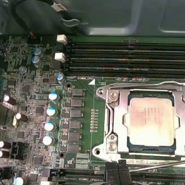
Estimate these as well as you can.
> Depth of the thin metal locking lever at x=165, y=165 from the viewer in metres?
0.187
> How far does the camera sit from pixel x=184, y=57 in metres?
0.212
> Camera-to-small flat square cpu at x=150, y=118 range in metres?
0.194
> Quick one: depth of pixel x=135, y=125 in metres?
0.194
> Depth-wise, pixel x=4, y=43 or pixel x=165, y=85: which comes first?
pixel x=165, y=85
